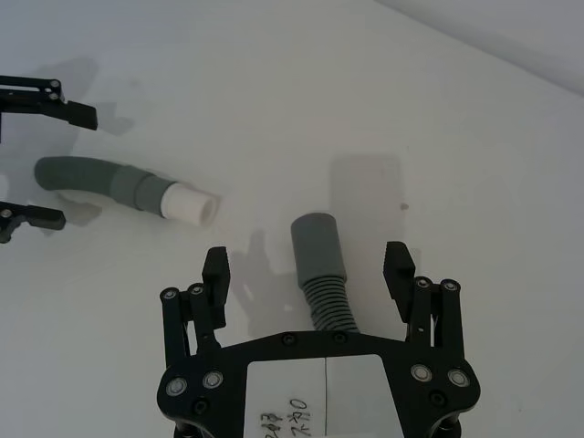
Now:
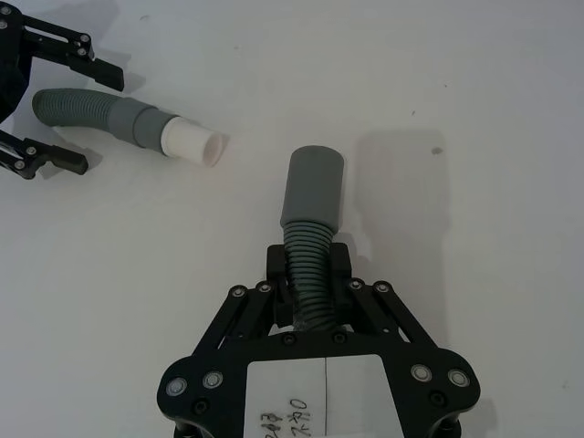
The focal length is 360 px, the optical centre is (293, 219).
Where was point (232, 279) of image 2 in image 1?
[233, 331]
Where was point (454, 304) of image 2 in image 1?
hidden
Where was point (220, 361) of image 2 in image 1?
on the gripper
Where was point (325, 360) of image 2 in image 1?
on the gripper
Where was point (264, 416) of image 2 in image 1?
on the gripper
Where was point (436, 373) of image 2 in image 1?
on the gripper
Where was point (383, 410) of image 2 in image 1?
on the gripper
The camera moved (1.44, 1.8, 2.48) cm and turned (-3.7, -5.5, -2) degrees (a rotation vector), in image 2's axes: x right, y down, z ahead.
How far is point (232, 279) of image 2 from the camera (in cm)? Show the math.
In image 1: (233, 331)
Lens distortion: small
Corrected for the turn = (233, 331) rotated by (3.7, 5.5, 2) degrees = (265, 303)
Parallax in x = 265 − 232 = 33 px
Pixels from centre = 265 − 293 = -28 px
Depth = (focal length × move right − pixels from centre × move ahead) ÷ parallax = (360 × 1.44 − (-28) × 2.48) ÷ 33 = (518.4 − (-69.44)) ÷ 33 = 587.84 ÷ 33 = 17.8 cm
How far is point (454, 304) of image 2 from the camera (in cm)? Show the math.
In image 1: hidden, so can't triangulate
Estimated depth ≈ 15.3 cm
